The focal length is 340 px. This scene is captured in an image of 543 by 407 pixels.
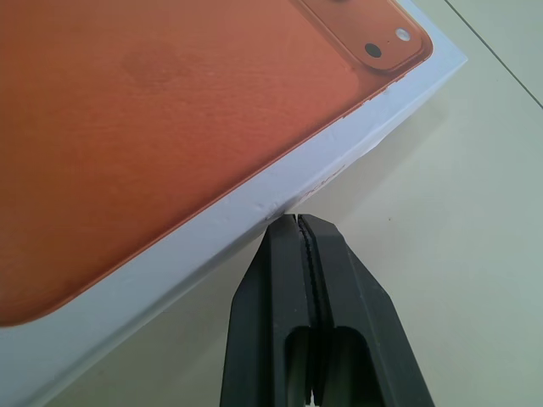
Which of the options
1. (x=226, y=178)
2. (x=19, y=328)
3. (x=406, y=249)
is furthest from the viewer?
(x=406, y=249)

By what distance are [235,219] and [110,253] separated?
0.030 metres

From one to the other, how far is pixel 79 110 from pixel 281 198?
0.187 feet

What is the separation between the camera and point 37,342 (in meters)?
0.064

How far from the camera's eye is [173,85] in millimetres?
95

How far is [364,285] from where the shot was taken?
6.7cm

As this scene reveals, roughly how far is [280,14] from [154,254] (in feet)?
0.314

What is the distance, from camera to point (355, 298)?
62mm

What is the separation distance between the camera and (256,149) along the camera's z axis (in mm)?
94

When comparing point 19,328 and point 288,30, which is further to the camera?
point 288,30

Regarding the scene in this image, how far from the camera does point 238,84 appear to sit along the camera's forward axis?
10.1cm

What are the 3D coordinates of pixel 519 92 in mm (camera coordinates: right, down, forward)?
(160, -70, 210)

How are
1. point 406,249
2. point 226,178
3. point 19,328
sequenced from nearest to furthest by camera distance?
point 19,328, point 226,178, point 406,249

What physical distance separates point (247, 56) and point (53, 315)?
8.7 centimetres

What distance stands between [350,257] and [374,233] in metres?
0.064

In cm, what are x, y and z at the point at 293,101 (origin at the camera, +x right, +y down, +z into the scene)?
(0.8, -3.2, 10.4)

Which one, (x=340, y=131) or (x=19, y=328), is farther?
(x=340, y=131)

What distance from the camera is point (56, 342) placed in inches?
2.53

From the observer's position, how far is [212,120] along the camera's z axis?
0.309 ft

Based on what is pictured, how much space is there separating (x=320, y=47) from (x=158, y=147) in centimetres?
6.8

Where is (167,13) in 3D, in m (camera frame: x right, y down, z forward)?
(-0.031, -0.059, 0.103)

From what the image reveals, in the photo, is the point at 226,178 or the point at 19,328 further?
the point at 226,178

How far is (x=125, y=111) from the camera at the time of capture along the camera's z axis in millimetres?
89
